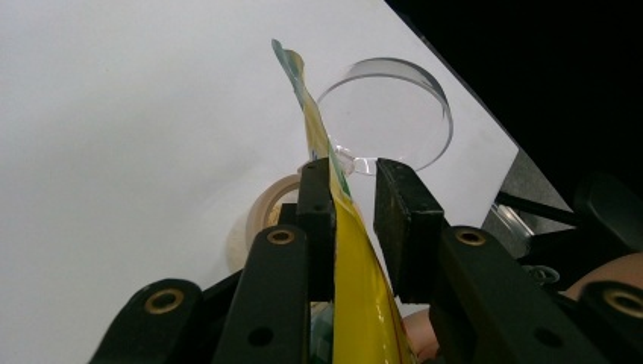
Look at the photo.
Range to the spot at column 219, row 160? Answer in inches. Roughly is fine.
12 in

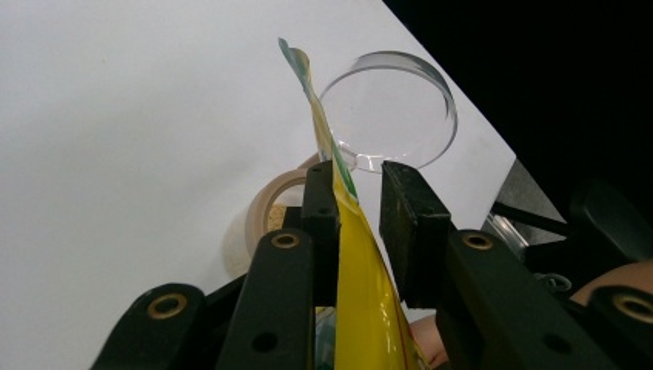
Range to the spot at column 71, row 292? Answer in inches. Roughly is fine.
9 in

